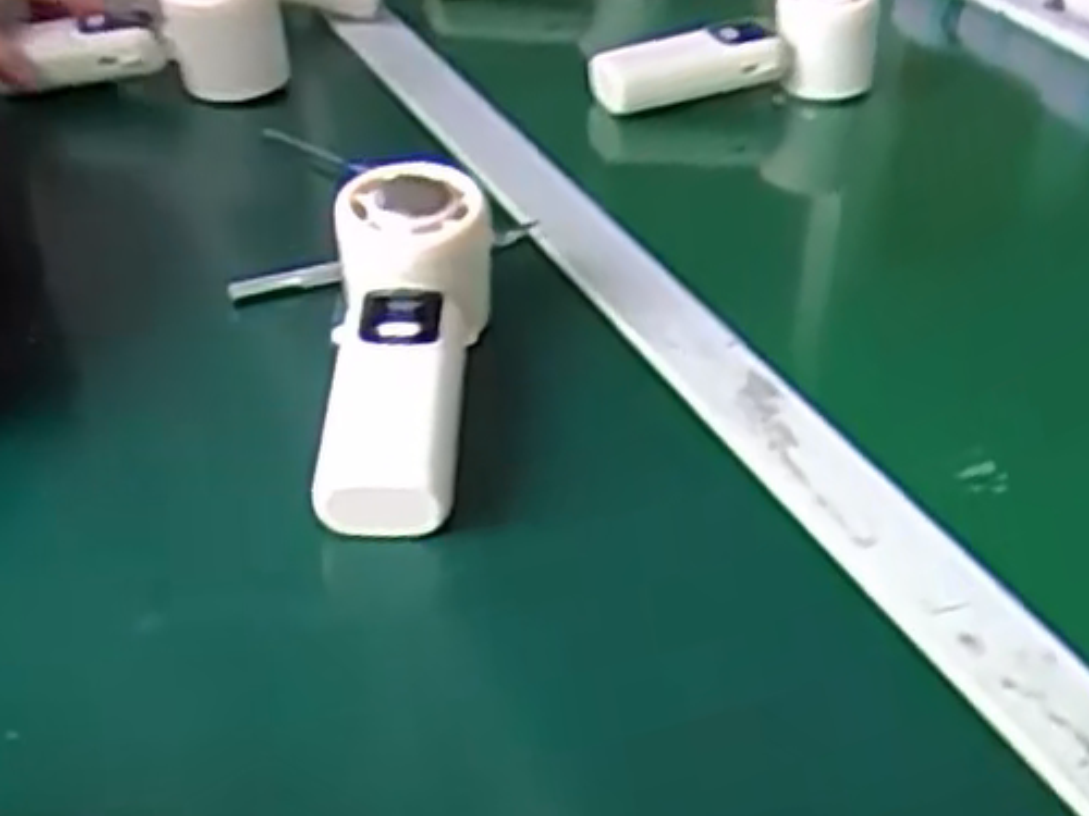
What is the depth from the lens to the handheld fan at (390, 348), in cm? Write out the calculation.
Edges: (422, 160), (388, 538)
Physical span across the line of sight: about 13.5 cm
Span in the image = sqrt((422 - 388)^2 + (538 - 160)^2) = 380 px
Focal length: about 1370 px
Depth = focal length * physical span / span in the image = 1370 * 13.5 / 380 = 48.7 cm
